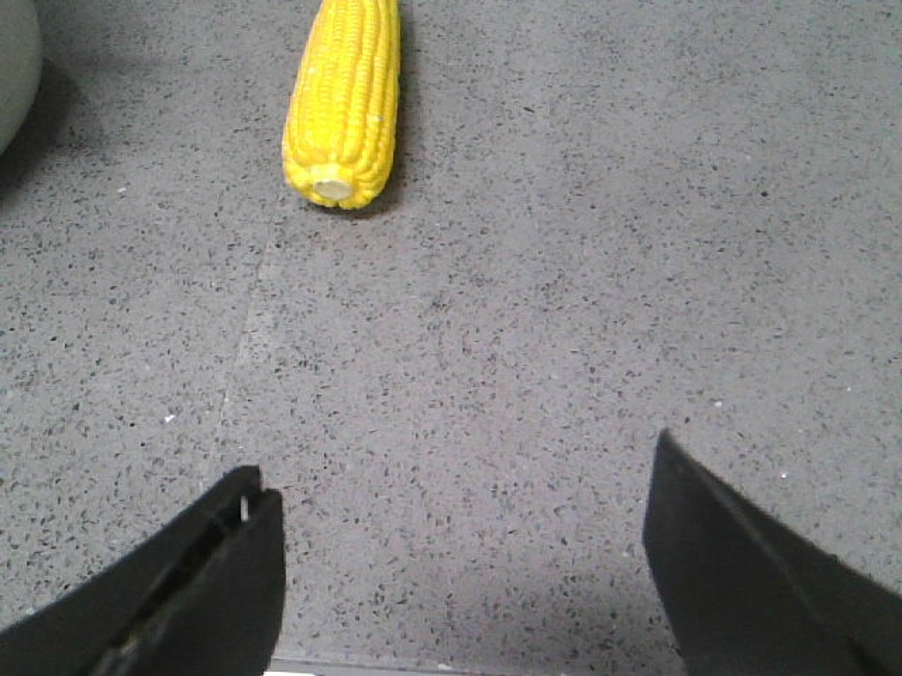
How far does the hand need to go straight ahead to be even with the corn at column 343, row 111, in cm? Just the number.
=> 22.8
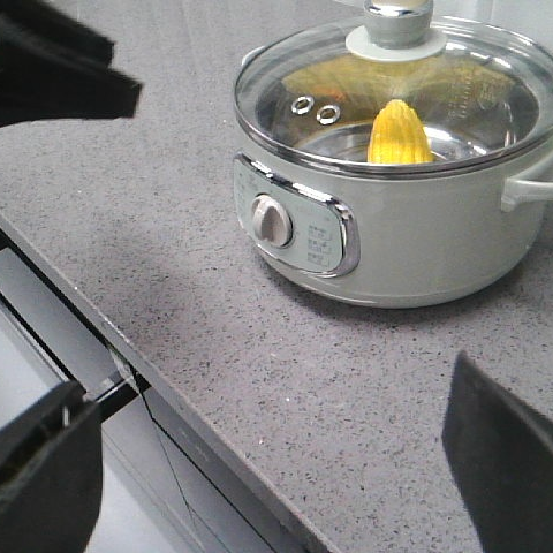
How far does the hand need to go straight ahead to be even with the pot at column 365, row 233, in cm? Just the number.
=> 25.1
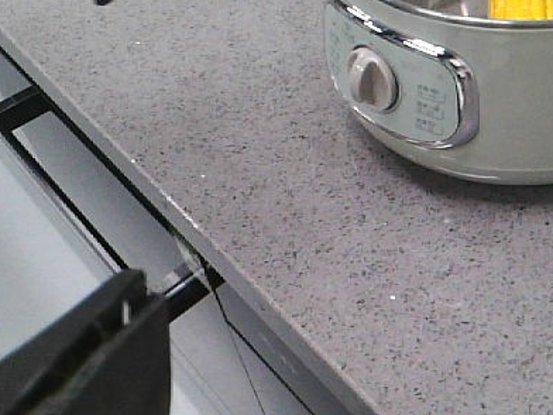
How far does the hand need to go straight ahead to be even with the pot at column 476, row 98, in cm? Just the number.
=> 25.3
